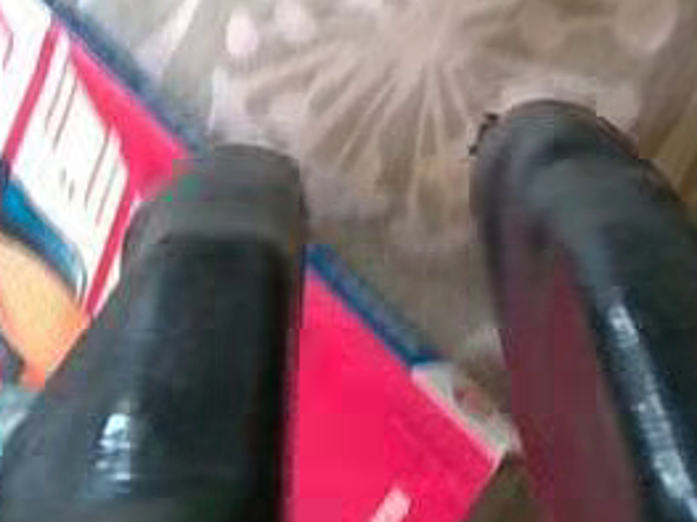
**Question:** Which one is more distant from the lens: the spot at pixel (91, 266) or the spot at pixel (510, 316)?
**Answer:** The spot at pixel (91, 266).

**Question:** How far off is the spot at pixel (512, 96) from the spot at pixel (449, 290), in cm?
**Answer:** 3.3 centimeters.

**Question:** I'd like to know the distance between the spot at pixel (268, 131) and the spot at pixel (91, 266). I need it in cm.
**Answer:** 3.7 centimeters.

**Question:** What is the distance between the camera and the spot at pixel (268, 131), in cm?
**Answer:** 17.9 centimeters.

